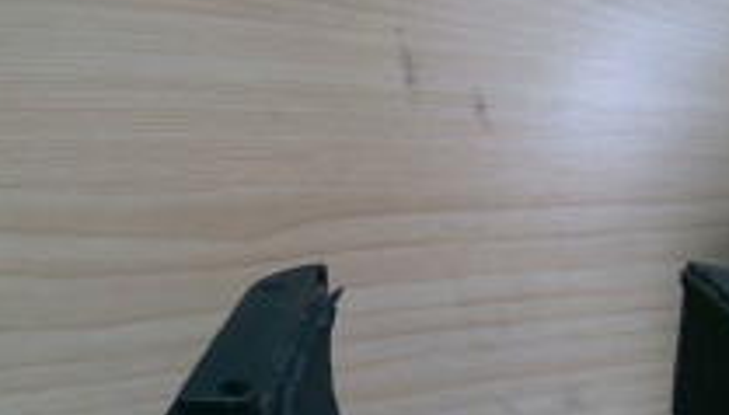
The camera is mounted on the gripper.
what depth is the surface at (120, 214) at
Measure in cm. -> 18.9 centimeters.
hey which is further back, the surface at (172, 256) or the surface at (409, 130) -> The surface at (409, 130).
What's farther from the viewpoint: the surface at (430, 26) or the surface at (12, 158)? -> The surface at (430, 26).
Give me the range from the camera to the surface at (636, 40). Measure in cm. -> 27.5 centimeters.
What's the distance to the surface at (298, 120) from the camera position? Measure in cm. -> 22.0 centimeters.
